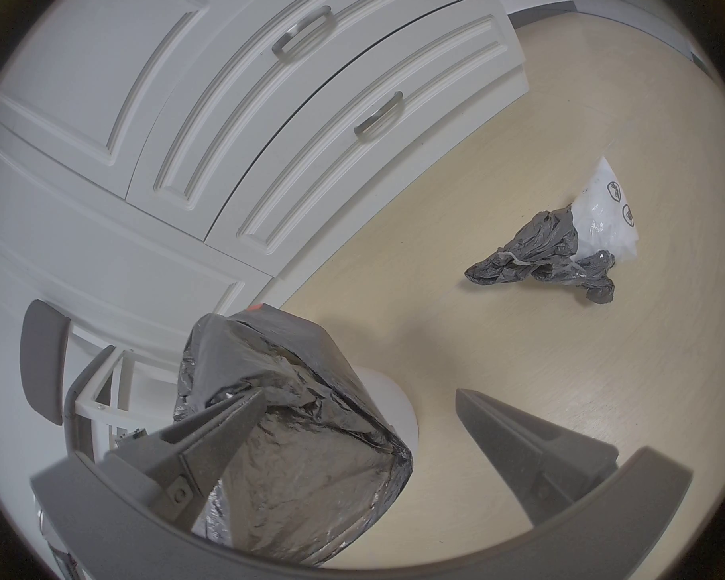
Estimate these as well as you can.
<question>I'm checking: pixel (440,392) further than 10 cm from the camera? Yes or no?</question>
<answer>yes</answer>
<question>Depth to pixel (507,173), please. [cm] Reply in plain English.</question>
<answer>The camera is separated from pixel (507,173) by 28.6 cm.</answer>
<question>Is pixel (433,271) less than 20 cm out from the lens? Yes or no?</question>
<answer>no</answer>
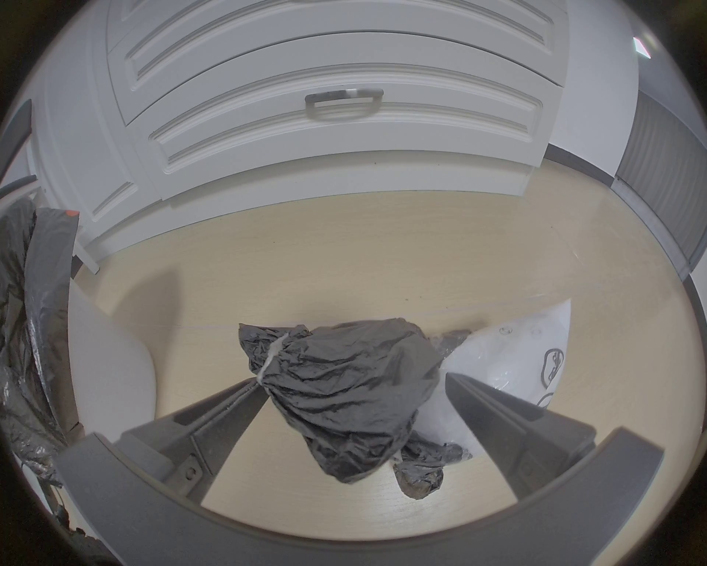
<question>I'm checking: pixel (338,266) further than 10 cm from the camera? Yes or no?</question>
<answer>yes</answer>
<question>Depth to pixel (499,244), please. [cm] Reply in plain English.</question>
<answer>The camera is separated from pixel (499,244) by 24.4 cm.</answer>
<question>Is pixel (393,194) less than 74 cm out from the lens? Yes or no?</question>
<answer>yes</answer>
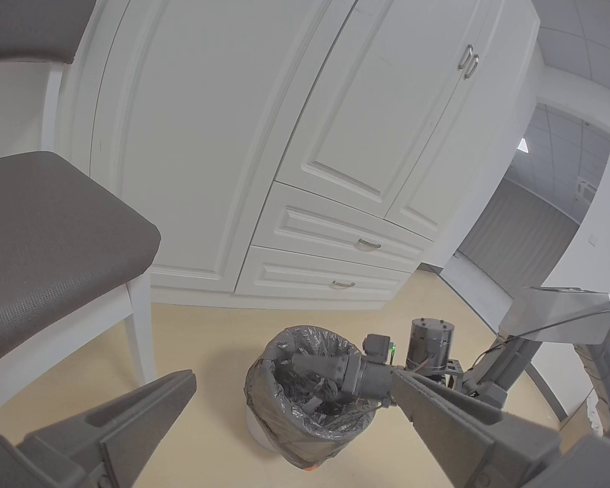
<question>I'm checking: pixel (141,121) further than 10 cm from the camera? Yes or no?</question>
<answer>yes</answer>
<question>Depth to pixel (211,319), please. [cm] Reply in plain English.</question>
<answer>The camera is separated from pixel (211,319) by 61.5 cm.</answer>
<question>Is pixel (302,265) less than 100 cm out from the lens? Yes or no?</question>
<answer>yes</answer>
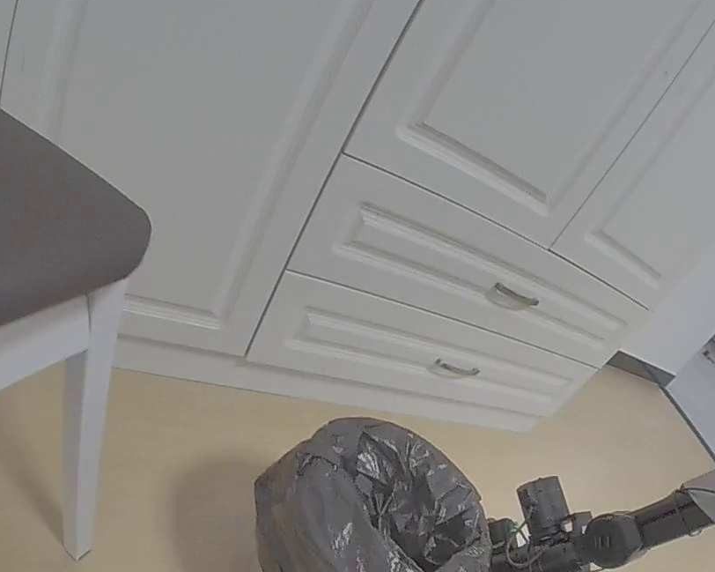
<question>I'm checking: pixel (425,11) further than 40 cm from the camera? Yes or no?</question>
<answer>yes</answer>
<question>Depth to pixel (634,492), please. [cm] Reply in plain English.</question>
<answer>The camera is separated from pixel (634,492) by 119.3 cm.</answer>
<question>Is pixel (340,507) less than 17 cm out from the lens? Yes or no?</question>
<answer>no</answer>
